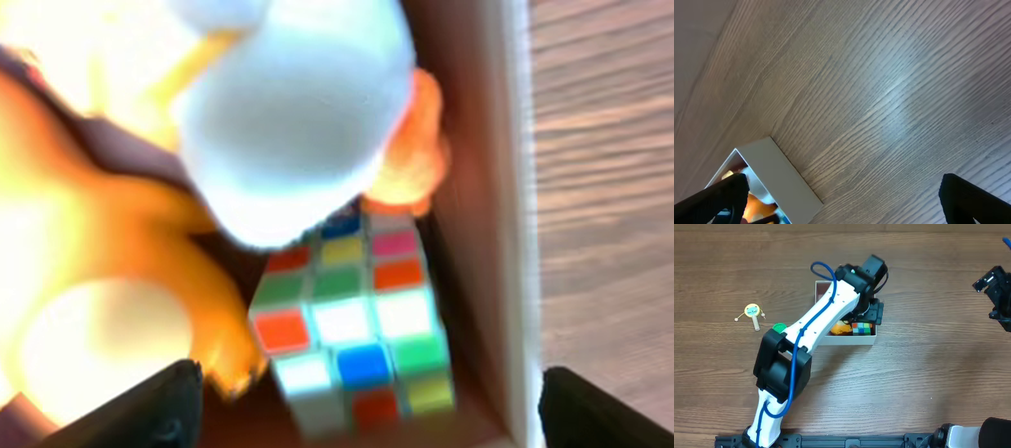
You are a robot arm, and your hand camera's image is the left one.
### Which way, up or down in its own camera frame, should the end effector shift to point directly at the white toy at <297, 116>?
Up.

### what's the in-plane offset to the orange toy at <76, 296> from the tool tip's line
Left: 83 millimeters, then up: 5 millimeters.

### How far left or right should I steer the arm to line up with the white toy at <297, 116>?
Left: 18 millimeters.

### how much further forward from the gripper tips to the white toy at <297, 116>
36 millimeters.

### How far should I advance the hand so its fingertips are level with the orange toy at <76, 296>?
26 millimeters.

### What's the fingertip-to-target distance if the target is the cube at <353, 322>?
36 millimeters.

